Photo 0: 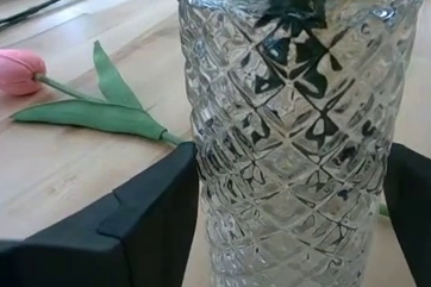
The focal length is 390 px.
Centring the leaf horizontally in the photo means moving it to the right.
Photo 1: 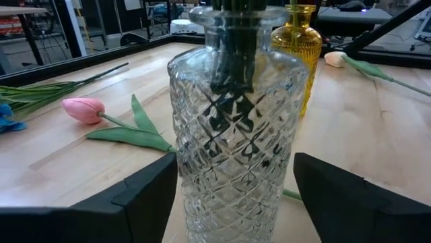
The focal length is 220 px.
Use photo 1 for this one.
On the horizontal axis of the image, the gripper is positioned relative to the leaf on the right.
